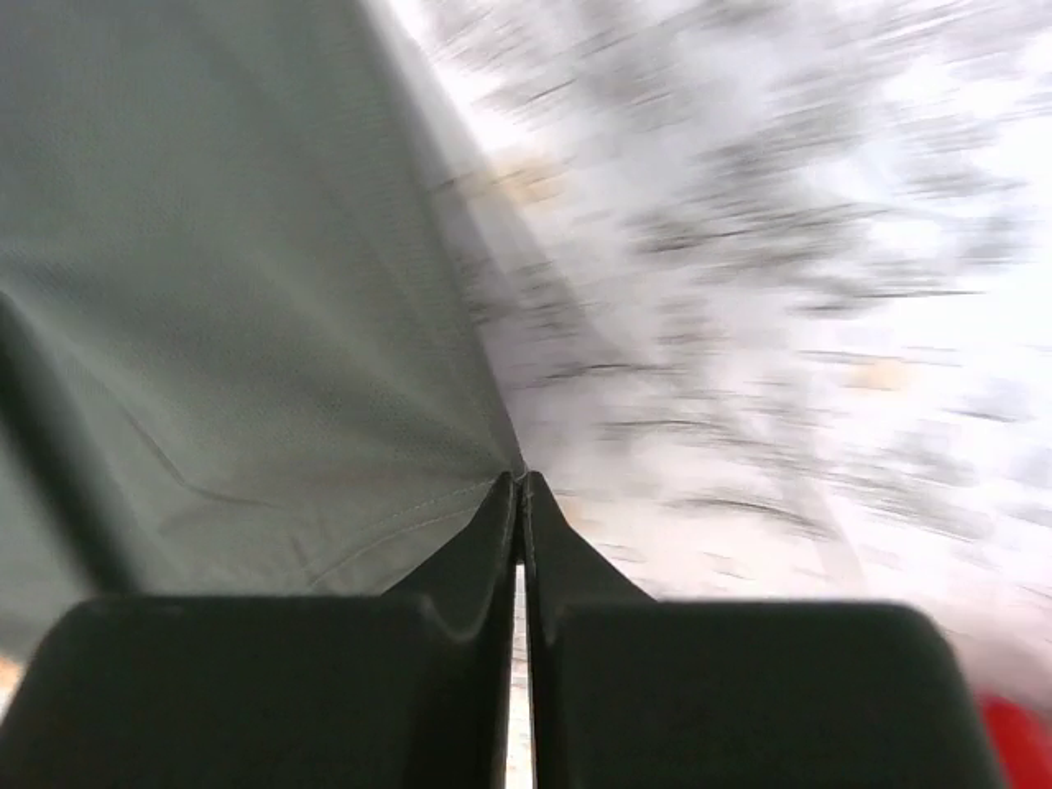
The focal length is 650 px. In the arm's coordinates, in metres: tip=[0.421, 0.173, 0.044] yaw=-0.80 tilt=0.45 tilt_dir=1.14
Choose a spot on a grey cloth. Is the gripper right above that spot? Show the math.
Grey cloth: at (232, 329)
Going straight down, the gripper lands at: (543, 419)
Gap right in the image ~ -0.087 m
Gap up in the image ~ 0.023 m
Image right, in the arm's axes = (cos(yaw), sin(yaw)) = (cos(-0.80), sin(-0.80)) = (0.697, -0.717)
Image up, in the arm's axes = (-sin(yaw), cos(yaw)) = (0.717, 0.697)
Move = gap right * image right + gap up * image up = -0.087 * (0.697, -0.717) + 0.023 * (0.717, 0.697) = (-0.044, 0.078) m
New position = tip + move = (0.421, 0.173) + (-0.044, 0.078) = (0.377, 0.251) m
Distance to move = sqrt((-0.044)**2 + 0.078**2) = 0.090 m
Lined up (within 0.02 m)? 0.090 >= 0.02, so no
